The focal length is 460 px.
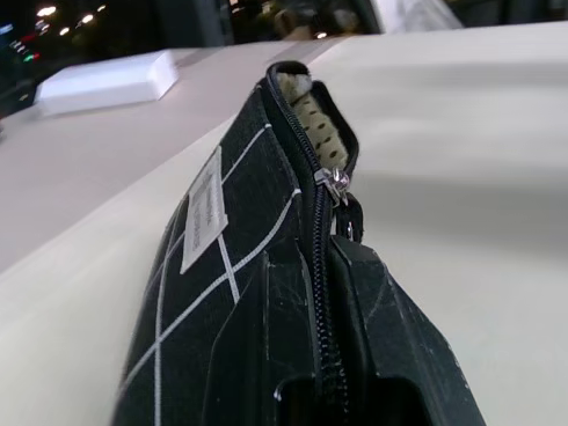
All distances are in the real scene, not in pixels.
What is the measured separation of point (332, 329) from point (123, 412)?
3.97 inches

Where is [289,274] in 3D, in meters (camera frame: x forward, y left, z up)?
(0.075, -0.001, -0.010)

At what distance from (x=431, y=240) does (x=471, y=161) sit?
0.091m

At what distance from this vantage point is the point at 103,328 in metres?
0.220

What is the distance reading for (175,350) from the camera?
136mm

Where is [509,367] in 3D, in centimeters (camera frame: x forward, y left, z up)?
(16.4, -8.3, -5.7)

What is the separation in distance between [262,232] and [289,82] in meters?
0.080

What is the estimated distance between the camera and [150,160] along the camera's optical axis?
1.339ft

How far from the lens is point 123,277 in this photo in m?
0.256

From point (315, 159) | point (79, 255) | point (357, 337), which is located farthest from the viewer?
point (79, 255)

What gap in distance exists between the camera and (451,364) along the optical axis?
0.212 ft

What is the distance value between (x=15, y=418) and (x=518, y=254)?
0.776 feet

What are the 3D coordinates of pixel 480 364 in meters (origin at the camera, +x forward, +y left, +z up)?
(0.168, -0.073, -0.057)

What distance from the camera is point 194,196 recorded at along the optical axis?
0.662 ft

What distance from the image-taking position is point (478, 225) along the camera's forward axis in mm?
241

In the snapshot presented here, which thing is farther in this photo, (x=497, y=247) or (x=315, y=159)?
(x=497, y=247)

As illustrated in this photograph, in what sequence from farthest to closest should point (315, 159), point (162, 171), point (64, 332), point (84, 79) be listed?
point (84, 79)
point (162, 171)
point (64, 332)
point (315, 159)

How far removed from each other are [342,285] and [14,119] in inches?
27.78

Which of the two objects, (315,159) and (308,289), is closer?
(308,289)

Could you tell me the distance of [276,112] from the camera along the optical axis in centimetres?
16.0

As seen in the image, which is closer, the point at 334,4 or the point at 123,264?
the point at 123,264

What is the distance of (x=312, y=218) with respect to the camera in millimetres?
103
